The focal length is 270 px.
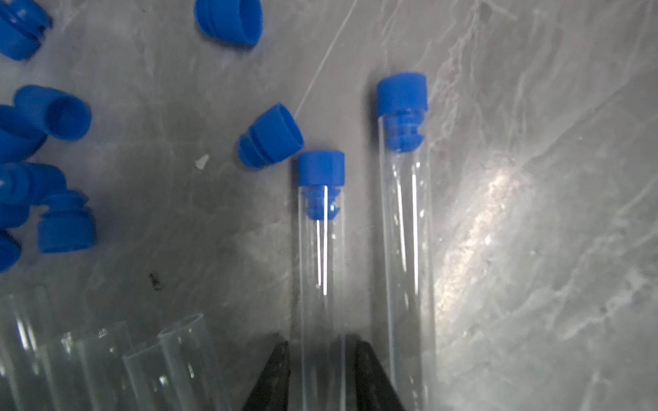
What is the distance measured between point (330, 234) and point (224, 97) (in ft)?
0.20

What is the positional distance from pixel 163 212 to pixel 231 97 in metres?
0.05

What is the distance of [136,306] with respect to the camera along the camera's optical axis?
0.11 meters

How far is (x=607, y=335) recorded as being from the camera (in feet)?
0.29

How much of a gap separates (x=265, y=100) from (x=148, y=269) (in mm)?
76

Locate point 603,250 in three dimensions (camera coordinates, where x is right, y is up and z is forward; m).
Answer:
(0.089, -0.014, 0.088)

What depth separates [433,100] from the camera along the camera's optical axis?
0.09 meters

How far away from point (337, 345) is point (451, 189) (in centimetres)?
6.6

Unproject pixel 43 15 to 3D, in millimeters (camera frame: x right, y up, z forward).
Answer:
(-110, 69, 102)

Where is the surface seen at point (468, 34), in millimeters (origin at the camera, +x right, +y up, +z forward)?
(47, 54, 90)

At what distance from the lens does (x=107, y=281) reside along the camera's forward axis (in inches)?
4.20

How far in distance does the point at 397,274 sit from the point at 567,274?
0.06 metres

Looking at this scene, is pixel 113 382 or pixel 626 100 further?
pixel 113 382

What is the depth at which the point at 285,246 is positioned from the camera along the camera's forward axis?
0.10 meters

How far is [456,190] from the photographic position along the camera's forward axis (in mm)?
92

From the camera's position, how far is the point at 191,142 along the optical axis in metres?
0.10

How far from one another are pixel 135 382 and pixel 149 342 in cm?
1.6

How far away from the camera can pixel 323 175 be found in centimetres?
8.5

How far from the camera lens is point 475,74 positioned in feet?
0.30
